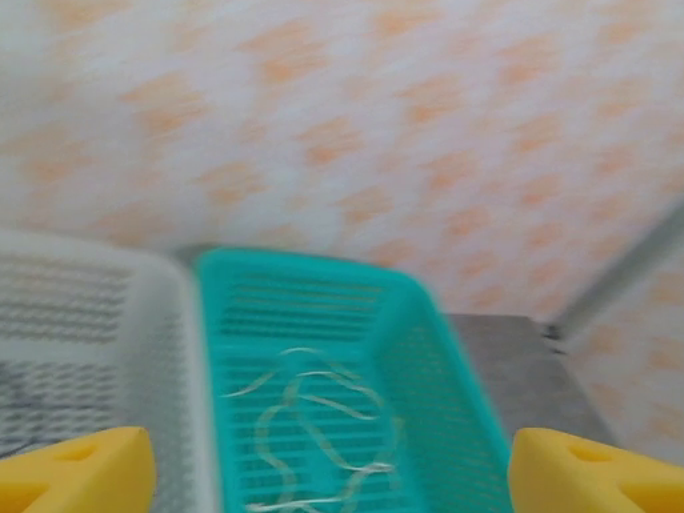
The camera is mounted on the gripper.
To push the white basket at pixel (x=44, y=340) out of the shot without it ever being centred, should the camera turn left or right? Right.
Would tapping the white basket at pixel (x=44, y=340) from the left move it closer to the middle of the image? Yes.
